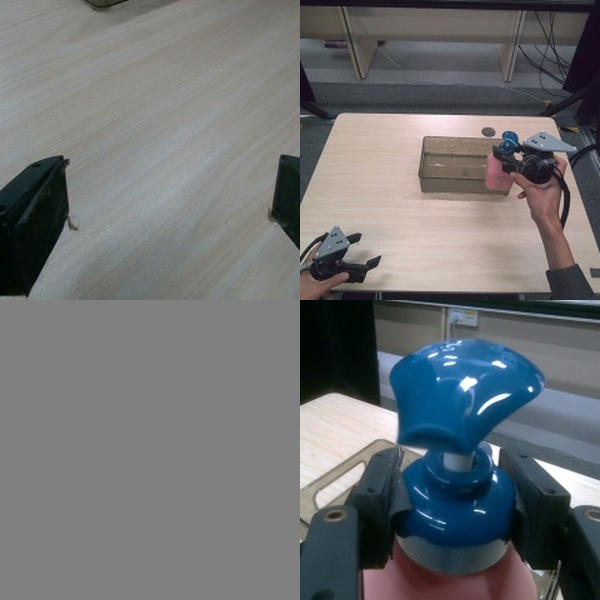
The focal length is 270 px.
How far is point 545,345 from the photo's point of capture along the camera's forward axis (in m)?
1.47

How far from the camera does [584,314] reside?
1.29 meters

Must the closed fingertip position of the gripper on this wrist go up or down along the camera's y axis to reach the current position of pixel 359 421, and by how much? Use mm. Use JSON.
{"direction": "up", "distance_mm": 66}

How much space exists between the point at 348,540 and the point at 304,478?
40.8cm

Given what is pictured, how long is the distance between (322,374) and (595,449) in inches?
64.32

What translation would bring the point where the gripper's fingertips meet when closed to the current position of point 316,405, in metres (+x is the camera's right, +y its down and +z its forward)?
(-0.307, -0.110, 0.491)

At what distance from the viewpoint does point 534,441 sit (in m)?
1.77

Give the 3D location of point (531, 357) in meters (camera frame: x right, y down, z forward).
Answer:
(0.442, -0.503, 1.530)

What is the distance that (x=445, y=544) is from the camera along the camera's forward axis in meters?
0.07

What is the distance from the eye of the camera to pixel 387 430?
21.06 inches

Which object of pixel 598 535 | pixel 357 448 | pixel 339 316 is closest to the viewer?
pixel 598 535

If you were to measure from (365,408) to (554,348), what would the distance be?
3.941 feet

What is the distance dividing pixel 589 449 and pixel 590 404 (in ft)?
2.15

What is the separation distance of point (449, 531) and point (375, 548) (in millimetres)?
21

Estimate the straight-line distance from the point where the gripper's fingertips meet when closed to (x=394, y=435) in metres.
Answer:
0.42

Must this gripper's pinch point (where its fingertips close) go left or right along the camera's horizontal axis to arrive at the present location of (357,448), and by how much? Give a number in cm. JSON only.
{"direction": "left", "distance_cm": 16.5}

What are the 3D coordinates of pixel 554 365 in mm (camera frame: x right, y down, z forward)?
(551, -450, 1502)

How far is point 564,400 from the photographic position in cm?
224.5

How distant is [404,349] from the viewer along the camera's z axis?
1.86m

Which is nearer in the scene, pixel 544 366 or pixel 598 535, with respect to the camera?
pixel 598 535

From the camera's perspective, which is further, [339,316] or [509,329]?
[509,329]

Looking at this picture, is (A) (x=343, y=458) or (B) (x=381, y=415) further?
(B) (x=381, y=415)

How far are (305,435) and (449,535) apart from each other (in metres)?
0.51

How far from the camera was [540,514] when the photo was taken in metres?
0.07

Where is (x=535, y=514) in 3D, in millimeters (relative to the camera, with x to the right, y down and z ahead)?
(23, 17, 76)

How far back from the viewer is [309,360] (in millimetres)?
1245

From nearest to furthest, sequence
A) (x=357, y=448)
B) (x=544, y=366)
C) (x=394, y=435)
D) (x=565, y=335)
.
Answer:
(x=357, y=448), (x=394, y=435), (x=565, y=335), (x=544, y=366)
